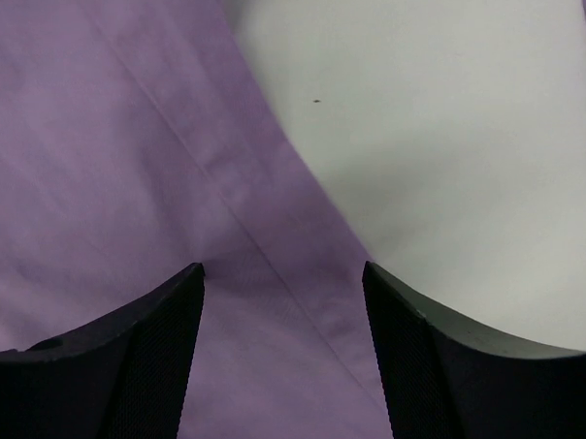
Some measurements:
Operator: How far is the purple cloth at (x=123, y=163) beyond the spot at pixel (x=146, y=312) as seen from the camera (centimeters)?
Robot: By about 4.4 cm.
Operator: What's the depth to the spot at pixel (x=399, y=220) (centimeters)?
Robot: I'd say 16.2 cm.
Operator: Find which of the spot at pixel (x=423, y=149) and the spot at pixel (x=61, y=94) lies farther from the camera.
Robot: the spot at pixel (x=423, y=149)
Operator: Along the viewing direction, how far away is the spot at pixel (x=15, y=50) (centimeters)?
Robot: It's 13.1 cm away.
